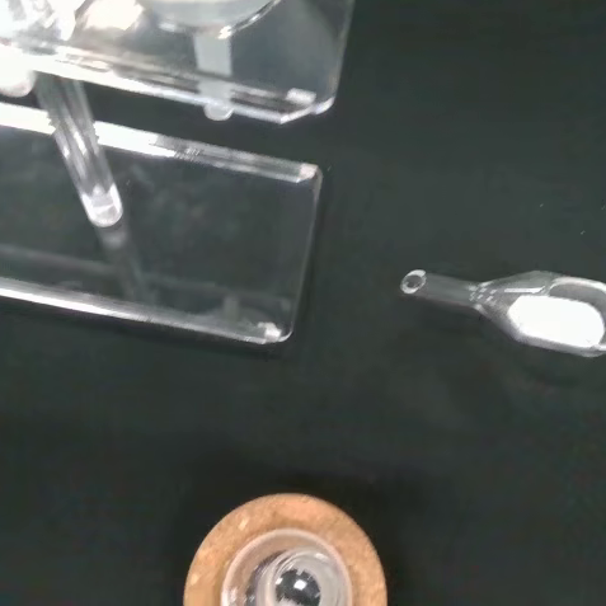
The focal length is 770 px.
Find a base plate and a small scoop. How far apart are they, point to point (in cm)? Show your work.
Base plate: pixel (207, 250), depth ≈ 37.6 cm
Small scoop: pixel (549, 310), depth ≈ 37.6 cm
Offset across the image ≈ 16.8 cm
Depth offset = 37.6 - 37.6 = 0.0 cm
Distance = sqrt(offset across the image^2 + depth offset^2) = sqrt(16.8^2 + 0.0^2) = 16.8 cm
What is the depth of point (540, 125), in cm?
42.2
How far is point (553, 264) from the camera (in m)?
0.39
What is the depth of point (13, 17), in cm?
20.7
